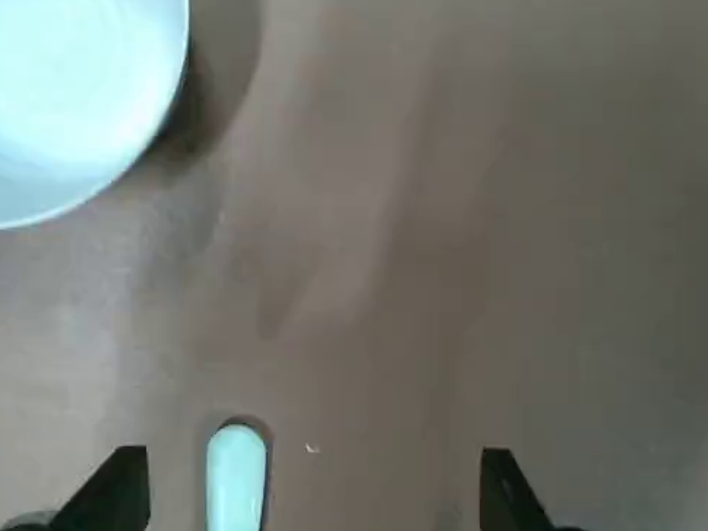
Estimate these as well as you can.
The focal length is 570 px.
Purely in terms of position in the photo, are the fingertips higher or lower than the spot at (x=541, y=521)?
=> Higher.
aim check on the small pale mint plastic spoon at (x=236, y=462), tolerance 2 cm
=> No.
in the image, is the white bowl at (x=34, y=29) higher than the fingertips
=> Yes.
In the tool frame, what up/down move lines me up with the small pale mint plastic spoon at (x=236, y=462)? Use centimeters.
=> Down: 3.2 cm.
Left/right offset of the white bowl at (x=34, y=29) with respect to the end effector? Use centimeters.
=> Left: 10.0 cm.
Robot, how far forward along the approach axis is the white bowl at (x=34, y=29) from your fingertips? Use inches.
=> Approx. 2.0 in.
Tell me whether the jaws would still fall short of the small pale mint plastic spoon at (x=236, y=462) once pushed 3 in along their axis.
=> No.
